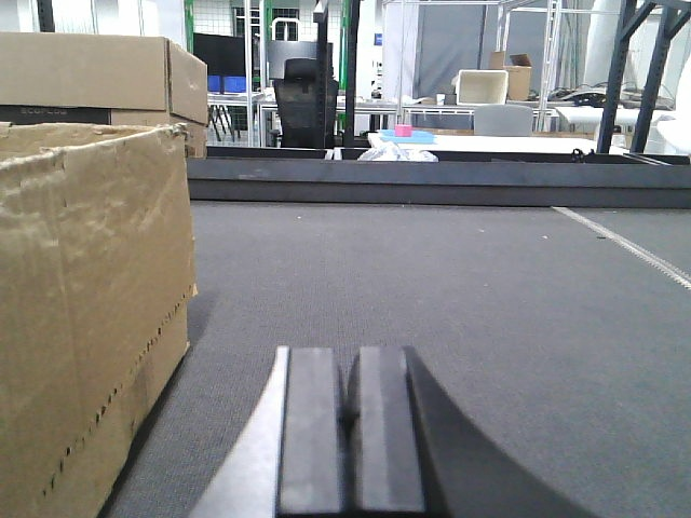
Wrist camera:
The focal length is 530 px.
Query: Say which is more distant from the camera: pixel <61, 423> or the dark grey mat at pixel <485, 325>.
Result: the dark grey mat at pixel <485, 325>
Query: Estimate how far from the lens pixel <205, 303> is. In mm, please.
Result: 574 mm
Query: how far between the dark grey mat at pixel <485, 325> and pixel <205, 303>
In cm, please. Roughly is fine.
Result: 29 cm
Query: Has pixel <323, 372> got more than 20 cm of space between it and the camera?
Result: no
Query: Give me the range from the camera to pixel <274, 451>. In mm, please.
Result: 82 mm
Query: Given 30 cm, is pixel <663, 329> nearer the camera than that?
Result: no
